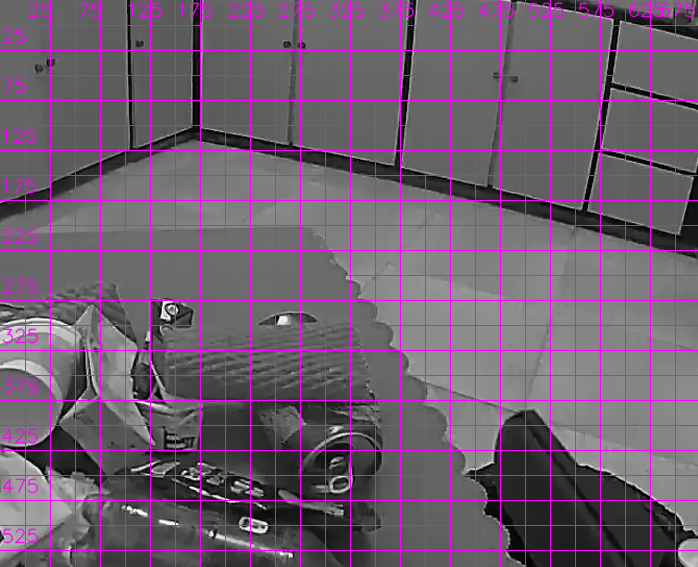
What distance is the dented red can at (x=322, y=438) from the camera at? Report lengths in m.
~0.4 metres
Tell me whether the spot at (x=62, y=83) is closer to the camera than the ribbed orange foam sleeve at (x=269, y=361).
No
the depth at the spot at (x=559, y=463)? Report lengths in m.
~0.1 metres
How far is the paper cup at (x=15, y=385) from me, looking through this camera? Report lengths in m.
~0.3 metres
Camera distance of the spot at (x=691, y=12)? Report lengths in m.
~2.0 metres
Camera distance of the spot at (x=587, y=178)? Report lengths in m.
~2.2 metres
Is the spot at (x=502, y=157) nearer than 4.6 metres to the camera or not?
Yes
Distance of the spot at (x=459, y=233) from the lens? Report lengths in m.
~2.1 metres
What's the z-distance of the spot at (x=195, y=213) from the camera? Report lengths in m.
~2.1 metres
